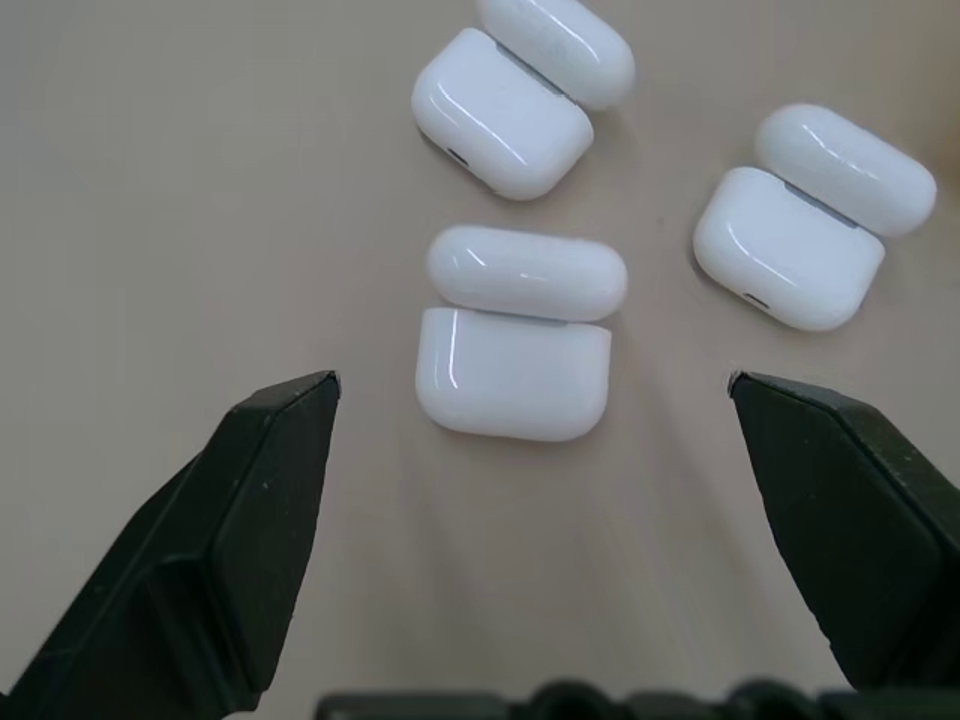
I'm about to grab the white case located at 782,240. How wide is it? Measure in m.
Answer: About 0.043 metres.
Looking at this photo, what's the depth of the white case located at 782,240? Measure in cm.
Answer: About 14.9 centimetres.
